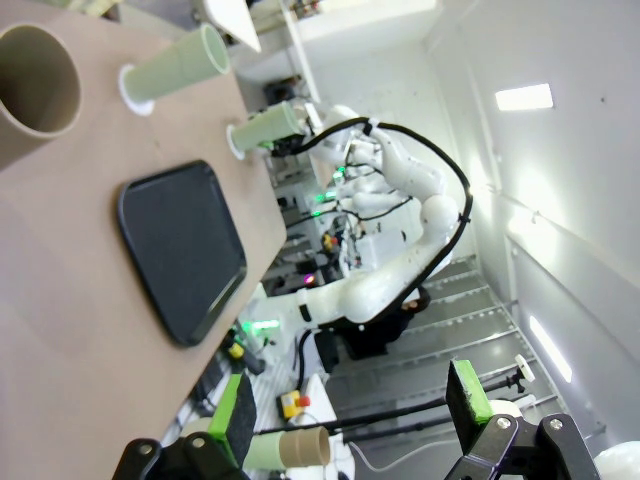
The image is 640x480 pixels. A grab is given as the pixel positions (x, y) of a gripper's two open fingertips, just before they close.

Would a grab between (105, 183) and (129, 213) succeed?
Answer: Yes

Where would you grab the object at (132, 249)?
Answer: [[125, 266], [143, 256]]

